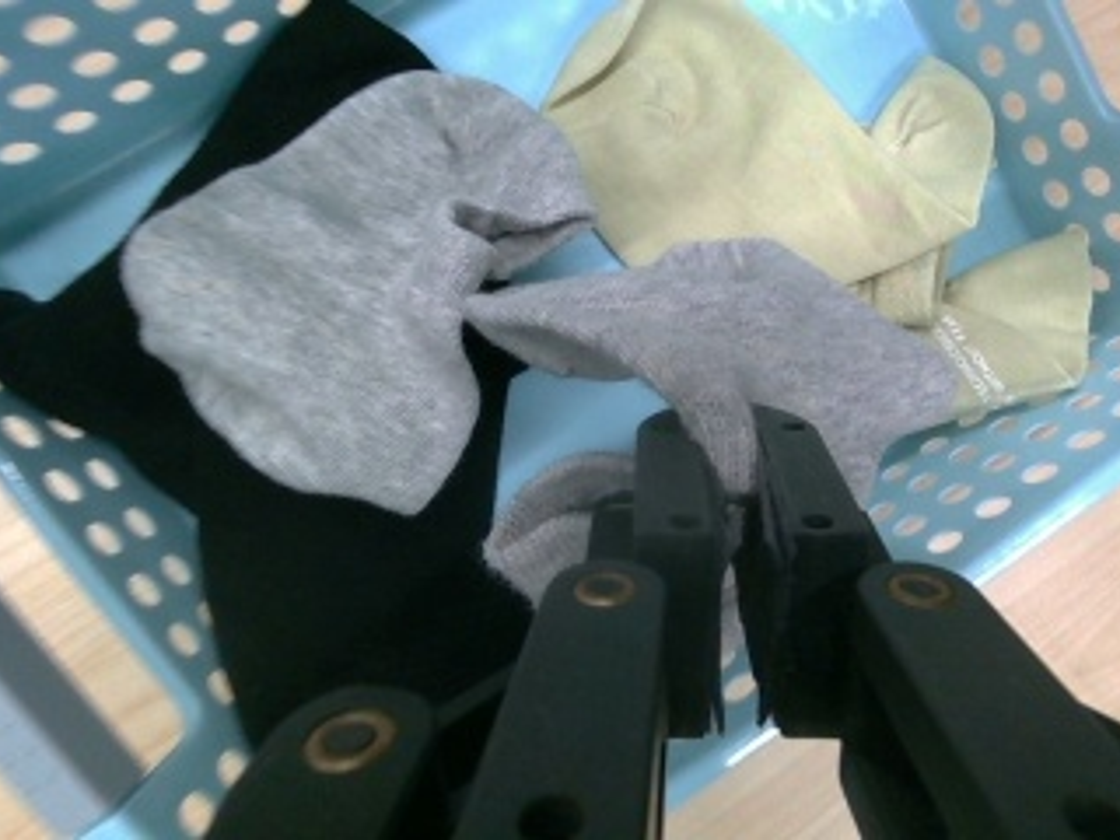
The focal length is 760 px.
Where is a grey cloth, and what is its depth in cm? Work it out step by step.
Position in the image: (306, 271)
Opposite edges: (238, 450), (447, 74)
Size in pixels = sqrt((447 - 238)^2 + (450 - 74)^2) = 430 px
Actual size ≈ 10.2 cm
Depth = focal length * actual size / size in pixels = 760 * 10.2 / 430 = 18.0 cm
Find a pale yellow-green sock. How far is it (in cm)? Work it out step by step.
Position in the image: (726, 152)
Opposite edges: (546, 104), (978, 194)
Size in pixels = sqrt((978 - 546)^2 + (194 - 104)^2) = 441 px
Actual size ≈ 13.0 cm
Depth = focal length * actual size / size in pixels = 760 * 13.0 / 441 = 22.4 cm
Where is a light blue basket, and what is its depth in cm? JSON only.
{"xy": [61, 89], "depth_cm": 17.0}
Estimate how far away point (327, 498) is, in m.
0.211
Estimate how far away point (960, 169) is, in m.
0.228
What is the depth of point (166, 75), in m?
0.185
